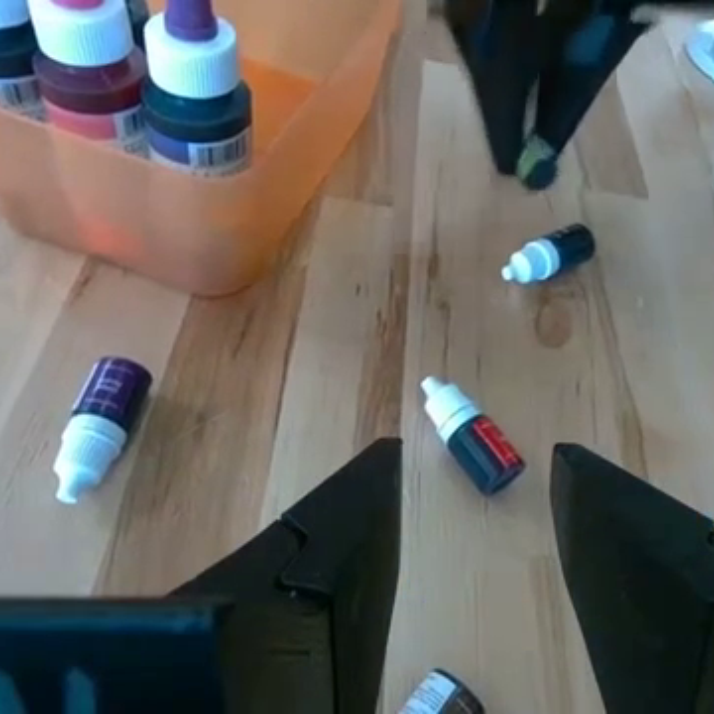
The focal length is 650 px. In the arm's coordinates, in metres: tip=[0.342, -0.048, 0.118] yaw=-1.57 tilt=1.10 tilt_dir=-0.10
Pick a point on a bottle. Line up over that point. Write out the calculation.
Bottle: at (195, 88)
Going straight down, the gripper lands at: (393, 675)
Gap right in the image ≈ -0.083 m
Gap up in the image ≈ 0.135 m
Image right, in the arm's axes = (cos(yaw), sin(yaw)) = (cos(-1.57), sin(-1.57)) = (0.001, -1.000)
Image up, in the arm's axes = (-sin(yaw), cos(yaw)) = (1.000, 0.001)
Move = gap right × image right + gap up × image up = -0.083 × (0.001, -1.000) + 0.135 × (1.000, 0.001) = (0.135, 0.083) m
New position = tip + move = (0.342, -0.048) + (0.135, 0.083) = (0.477, 0.035) m
Length of the move = √(0.135² + 0.083²) = 0.158 m
Lined up before moving (within 0.02 m)? 0.158 ≥ 0.02, so no
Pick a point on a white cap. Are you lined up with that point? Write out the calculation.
White cap: at (84, 36)
Going straight down, the gripper lands at: (393, 675)
Gap right in the image ≈ -0.118 m
Gap up in the image ≈ 0.143 m
Image right, in the arm's axes = (cos(yaw), sin(yaw)) = (cos(-1.57), sin(-1.57)) = (0.001, -1.000)
Image up, in the arm's axes = (-sin(yaw), cos(yaw)) = (1.000, 0.001)
Move = gap right × image right + gap up × image up = -0.118 × (0.001, -1.000) + 0.143 × (1.000, 0.001) = (0.143, 0.118) m
New position = tip + move = (0.342, -0.048) + (0.143, 0.118) = (0.485, 0.070) m
Length of the move = √(0.143² + 0.118²) = 0.185 m
Lined up (within 0.02 m)? 0.185 ≥ 0.02, so no
